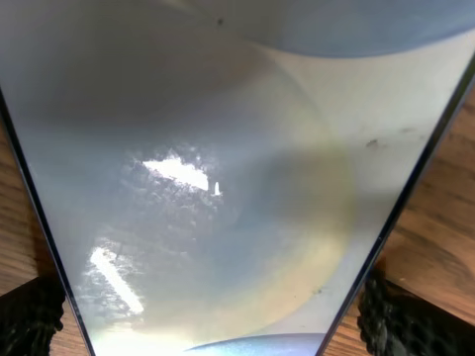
jaw tip to the phone near [226, 124] distance:
5.5 centimeters
